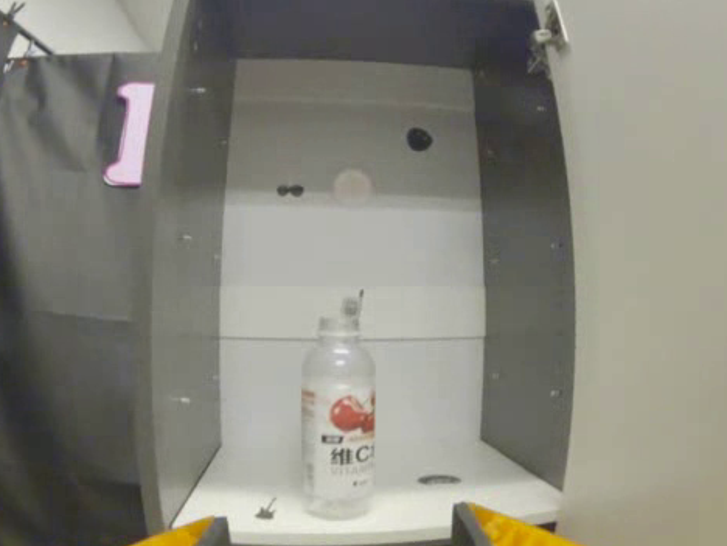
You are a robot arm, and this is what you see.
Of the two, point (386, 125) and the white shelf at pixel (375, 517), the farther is point (386, 125).
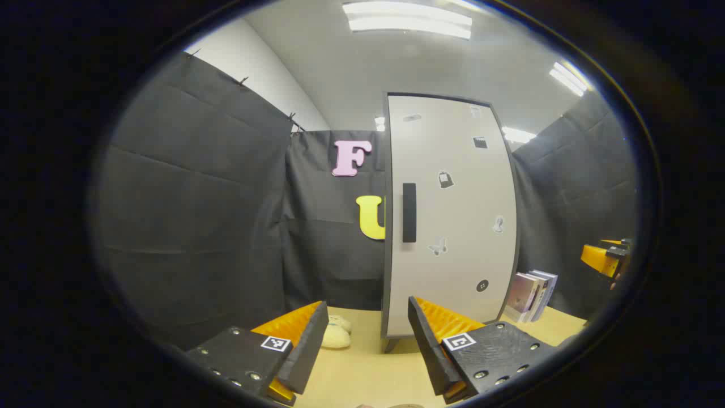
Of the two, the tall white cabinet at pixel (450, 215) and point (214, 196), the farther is point (214, 196).
